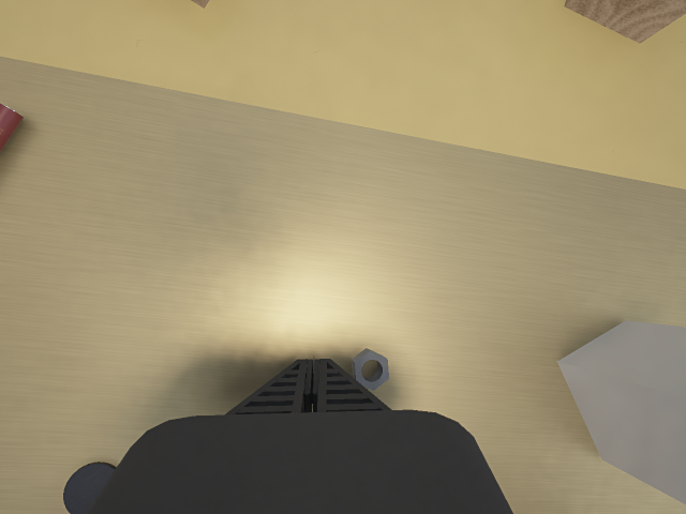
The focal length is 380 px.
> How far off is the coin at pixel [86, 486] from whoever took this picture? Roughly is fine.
16 centimetres.
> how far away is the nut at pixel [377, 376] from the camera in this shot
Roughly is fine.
18 centimetres.
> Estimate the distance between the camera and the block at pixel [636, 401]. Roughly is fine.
17 centimetres.
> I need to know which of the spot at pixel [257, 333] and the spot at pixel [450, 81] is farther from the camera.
The spot at pixel [450, 81].
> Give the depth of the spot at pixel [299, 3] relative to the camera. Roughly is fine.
19 centimetres.
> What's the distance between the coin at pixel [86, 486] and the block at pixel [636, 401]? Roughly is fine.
24 centimetres.
